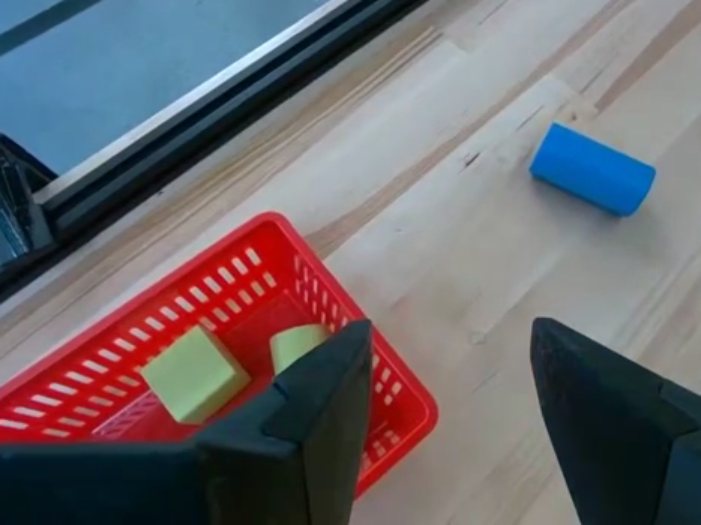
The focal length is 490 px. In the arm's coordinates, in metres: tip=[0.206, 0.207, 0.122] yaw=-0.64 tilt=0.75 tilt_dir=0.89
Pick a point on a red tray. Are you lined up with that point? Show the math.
Red tray: at (111, 377)
Going straight down, the gripper lands at: (433, 393)
Gap right in the image ≈ -0.139 m
Gap up in the image ≈ 0.010 m
Image right, in the arm's axes = (cos(yaw), sin(yaw)) = (cos(-0.64), sin(-0.64)) = (0.802, -0.597)
Image up, in the arm's axes = (-sin(yaw), cos(yaw)) = (0.597, 0.802)
Move = gap right · image right + gap up · image up = -0.139 · (0.802, -0.597) + 0.010 · (0.597, 0.802) = (-0.106, 0.091) m
Goal = tip + move = (0.206, 0.207) + (-0.106, 0.091) = (0.100, 0.298) m
Length of the move = √((-0.106)² + 0.091²) = 0.140 m
Lined up (within 0.02 m)? 0.140 ≥ 0.02, so no
